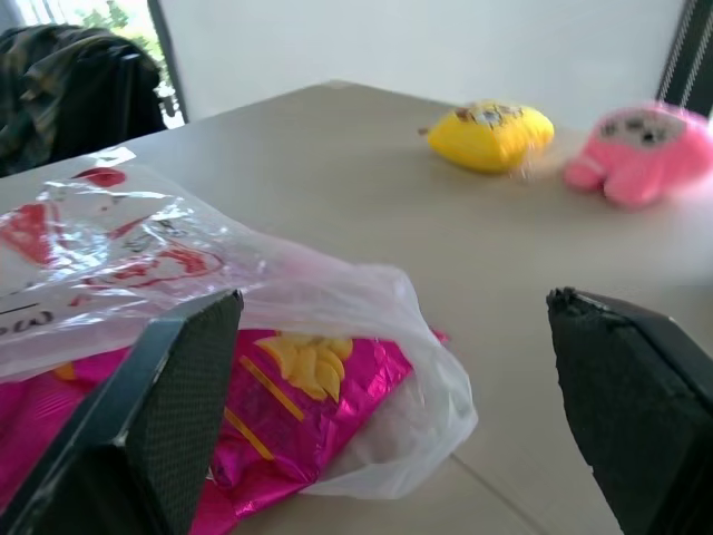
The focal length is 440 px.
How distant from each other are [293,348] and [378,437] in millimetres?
51

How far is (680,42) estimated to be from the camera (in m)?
0.610

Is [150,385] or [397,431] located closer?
[150,385]

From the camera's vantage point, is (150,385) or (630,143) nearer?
(150,385)

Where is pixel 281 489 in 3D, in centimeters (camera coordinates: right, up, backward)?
(-2.5, -8.1, -15.9)

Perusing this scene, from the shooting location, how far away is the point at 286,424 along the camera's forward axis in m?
0.173

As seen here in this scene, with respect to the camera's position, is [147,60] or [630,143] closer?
[630,143]

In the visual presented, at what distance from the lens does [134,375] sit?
63 mm

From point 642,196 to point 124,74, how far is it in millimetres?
1025

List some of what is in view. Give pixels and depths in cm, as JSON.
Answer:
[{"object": "packet", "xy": [302, 401], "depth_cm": 17.6}]

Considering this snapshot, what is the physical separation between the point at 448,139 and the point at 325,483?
0.361 metres

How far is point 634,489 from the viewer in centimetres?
6.8

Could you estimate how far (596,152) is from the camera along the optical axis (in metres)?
0.378

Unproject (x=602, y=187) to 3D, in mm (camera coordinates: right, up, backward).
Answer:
(209, 66, -363)

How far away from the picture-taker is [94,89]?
37.37 inches

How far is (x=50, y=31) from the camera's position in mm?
1014

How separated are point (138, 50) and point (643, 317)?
1176 millimetres

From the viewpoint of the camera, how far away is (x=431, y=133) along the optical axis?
458mm
